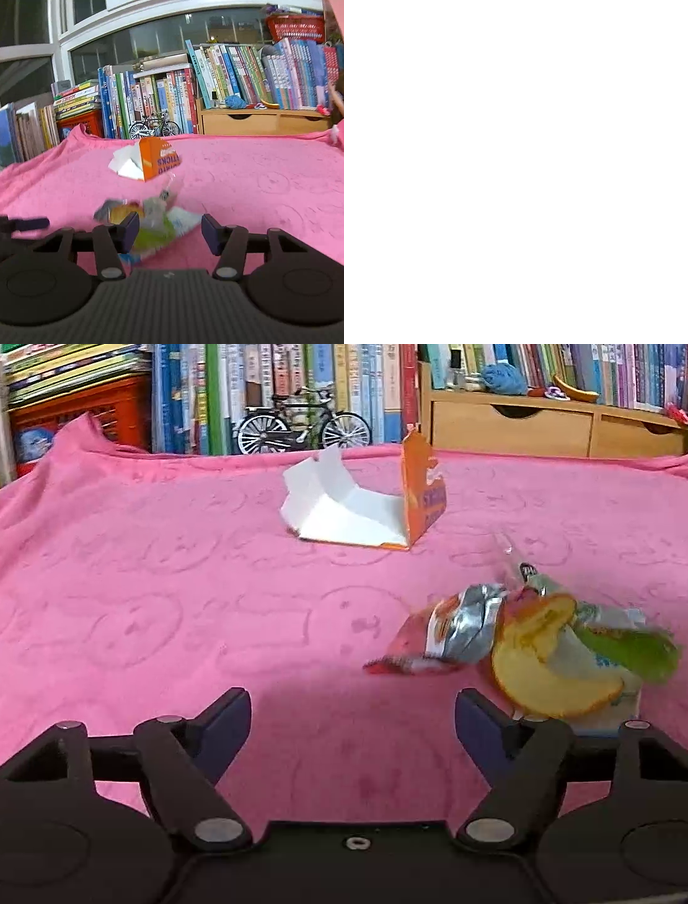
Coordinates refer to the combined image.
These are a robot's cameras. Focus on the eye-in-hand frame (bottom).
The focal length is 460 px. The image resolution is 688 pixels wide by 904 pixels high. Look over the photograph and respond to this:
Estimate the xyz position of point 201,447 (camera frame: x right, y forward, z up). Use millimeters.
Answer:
(-193, 568, 233)

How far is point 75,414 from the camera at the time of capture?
1.631 feet

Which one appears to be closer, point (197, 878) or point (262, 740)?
point (197, 878)

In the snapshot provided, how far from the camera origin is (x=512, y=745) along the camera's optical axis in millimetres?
103

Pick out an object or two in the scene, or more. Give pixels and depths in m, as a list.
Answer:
- model bicycle [305,427]: 0.572 m
- pink cloth [113,595]: 0.288 m
- red crate [88,417]: 0.481 m

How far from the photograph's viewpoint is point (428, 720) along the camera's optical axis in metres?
0.197

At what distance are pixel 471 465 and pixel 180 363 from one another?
0.392 m

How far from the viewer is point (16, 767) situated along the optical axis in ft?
0.230

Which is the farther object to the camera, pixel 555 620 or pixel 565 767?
pixel 555 620

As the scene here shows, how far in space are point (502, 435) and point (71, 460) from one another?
55.5cm

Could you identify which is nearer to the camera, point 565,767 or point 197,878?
point 197,878

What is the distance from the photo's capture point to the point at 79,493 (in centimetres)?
44.6

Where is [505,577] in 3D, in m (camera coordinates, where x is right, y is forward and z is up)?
(0.106, 0.294, 0.030)

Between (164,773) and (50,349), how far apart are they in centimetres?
66.4

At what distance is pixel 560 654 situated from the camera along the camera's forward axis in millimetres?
187

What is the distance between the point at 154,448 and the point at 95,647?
417 millimetres

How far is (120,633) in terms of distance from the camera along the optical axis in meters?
0.252

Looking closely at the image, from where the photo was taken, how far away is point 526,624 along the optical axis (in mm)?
188
